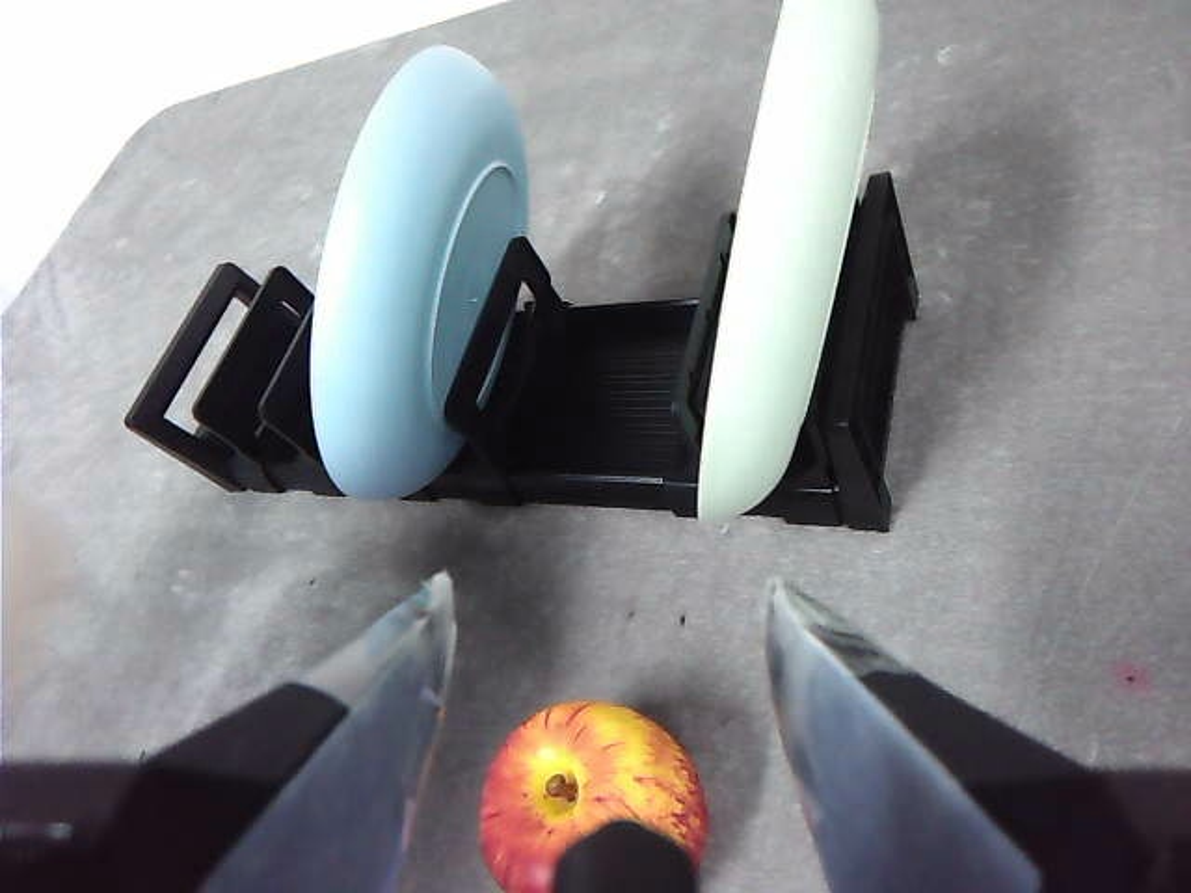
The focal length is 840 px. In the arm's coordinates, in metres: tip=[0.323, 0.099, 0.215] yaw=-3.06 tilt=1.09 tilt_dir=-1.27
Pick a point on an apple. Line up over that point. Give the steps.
Apple: pixel (581, 767)
Spot straight below the gripper: (834, 877)
Gap right in the picture ~ -0.065 m
Gap up in the picture ~ 0.025 m
Picture right, in the arm's axes = (cos(yaw), sin(yaw)) = (cos(-3.06), sin(-3.06)) = (-0.997, -0.082)
Picture up, in the arm's axes = (-sin(yaw), cos(yaw)) = (0.082, -0.997)
Move = gap right * picture right + gap up * picture up = -0.065 * (-0.997, -0.082) + 0.025 * (0.082, -0.997) = (0.067, -0.020) m
New position = tip + move = (0.323, 0.099) + (0.067, -0.020) = (0.390, 0.079) m
Distance to move = sqrt(0.067**2 + (-0.020)**2) = 0.070 m
Lined up to begin with (within 0.02 m)? 0.070 >= 0.02, so no
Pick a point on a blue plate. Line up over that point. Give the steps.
Blue plate: pixel (432, 203)
Spot straight below the gripper: (834, 877)
Gap right in the picture ~ -0.081 m
Gap up in the picture ~ 0.189 m
Picture right, in the arm's axes = (cos(yaw), sin(yaw)) = (cos(-3.06), sin(-3.06)) = (-0.997, -0.082)
Picture up, in the arm's axes = (-sin(yaw), cos(yaw)) = (0.082, -0.997)
Move = gap right * picture right + gap up * picture up = -0.081 * (-0.997, -0.082) + 0.189 * (0.082, -0.997) = (0.096, -0.182) m
New position = tip + move = (0.323, 0.099) + (0.096, -0.182) = (0.419, -0.083) m
Distance to move = sqrt(0.096**2 + (-0.182)**2) = 0.206 m
Lined up to begin with (within 0.02 m)? 0.206 >= 0.02, so no
